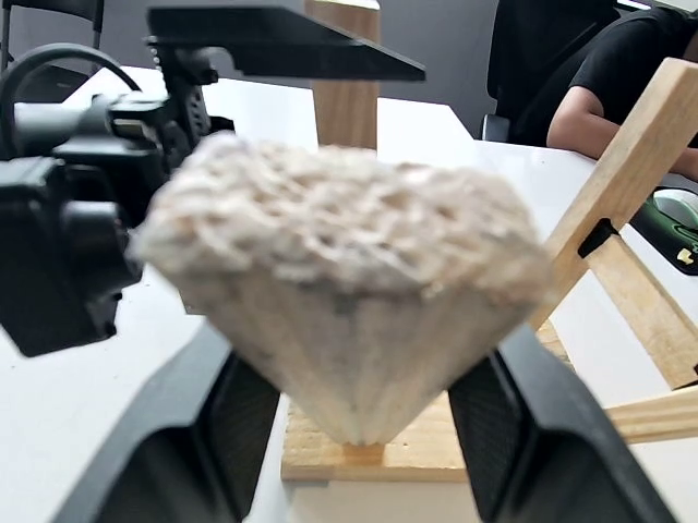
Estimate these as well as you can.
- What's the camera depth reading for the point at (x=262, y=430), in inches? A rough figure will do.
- ~3in
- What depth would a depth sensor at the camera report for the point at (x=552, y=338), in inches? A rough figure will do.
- ~12in
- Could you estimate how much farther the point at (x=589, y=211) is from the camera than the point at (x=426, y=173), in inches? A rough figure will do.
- ~6in
